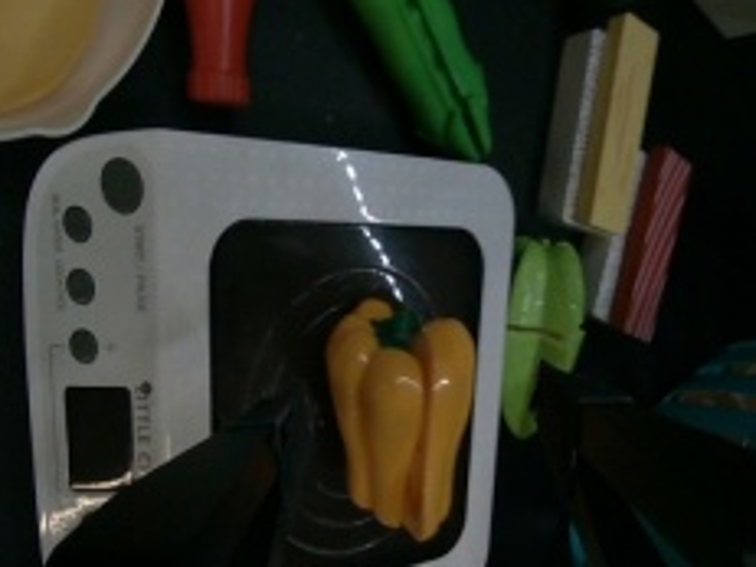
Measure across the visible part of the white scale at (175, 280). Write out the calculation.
True size ≈ 18.0 cm
Edge pixels: (30, 381), (496, 421)
Size in pixels = √((496 - 30)² + (421 - 381)²) = 468 px
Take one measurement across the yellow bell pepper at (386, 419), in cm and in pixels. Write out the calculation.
True size ≈ 4.5 cm
Edge pixels: (338, 419), (466, 419)
Size in pixels = 466 - 338 = 128 px
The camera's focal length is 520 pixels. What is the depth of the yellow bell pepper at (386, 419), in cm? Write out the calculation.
Distance from the camera = focal length · true size / size in pixels = 520 · 4.5 / 128 = 18.3 cm
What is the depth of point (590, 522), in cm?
11.7
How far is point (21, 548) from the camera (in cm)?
17.6
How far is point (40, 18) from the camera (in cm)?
14.7
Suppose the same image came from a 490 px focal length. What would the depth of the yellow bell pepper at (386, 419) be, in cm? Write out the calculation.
Distance from the camera = focal length · true size / size in pixels = 490 · 4.5 / 128 = 17.2 cm
